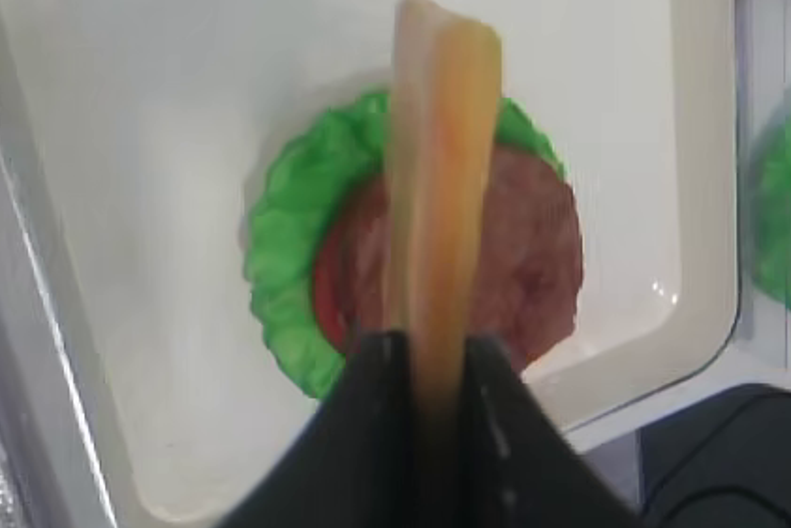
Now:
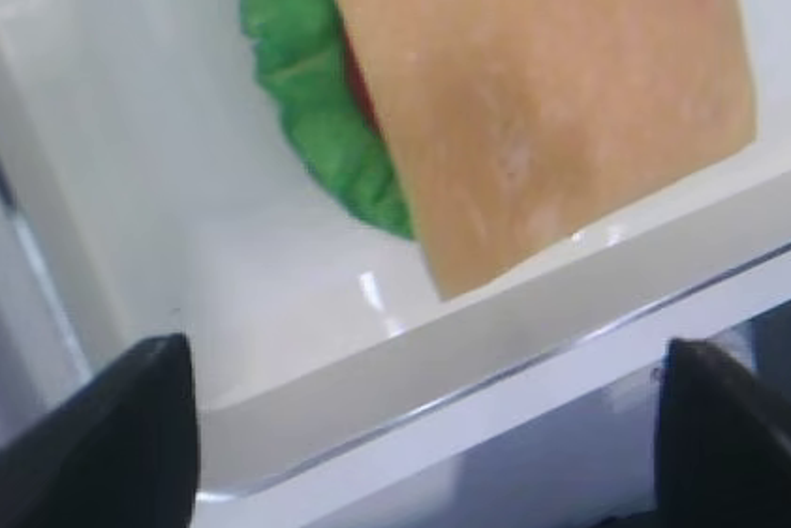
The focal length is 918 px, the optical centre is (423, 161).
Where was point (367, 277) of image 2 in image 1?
hidden
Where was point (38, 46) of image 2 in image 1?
[96, 278]
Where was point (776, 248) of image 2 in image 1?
[617, 407]
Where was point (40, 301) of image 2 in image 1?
[79, 450]
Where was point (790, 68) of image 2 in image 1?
[638, 267]
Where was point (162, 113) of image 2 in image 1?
[176, 318]
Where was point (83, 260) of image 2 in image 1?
[113, 422]
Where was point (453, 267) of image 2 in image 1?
hidden
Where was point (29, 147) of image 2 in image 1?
[83, 347]
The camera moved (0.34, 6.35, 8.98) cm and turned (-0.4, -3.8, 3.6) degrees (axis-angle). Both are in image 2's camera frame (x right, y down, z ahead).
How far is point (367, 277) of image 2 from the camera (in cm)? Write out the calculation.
In image 1: hidden, so can't triangulate
Estimated depth ≈ 24.2 cm
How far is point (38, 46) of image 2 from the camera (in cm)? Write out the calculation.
In image 1: (96, 278)
Lens distortion: small
With the camera's turn undone = (96, 278) rotated by (0.4, 3.8, -3.6) degrees = (171, 287)
Disparity in y = 287 - 46 = 241 px
Pixels from centre = 287 - 161 = 126 px
Depth = (focal length · move down - pixels from centre · move ahead) / disparity = (918 · 6.35 - 126 · 8.98) / 241 = (5829.3 - 1131.48) / 241 = 4697.82 / 241 = 19.5 cm
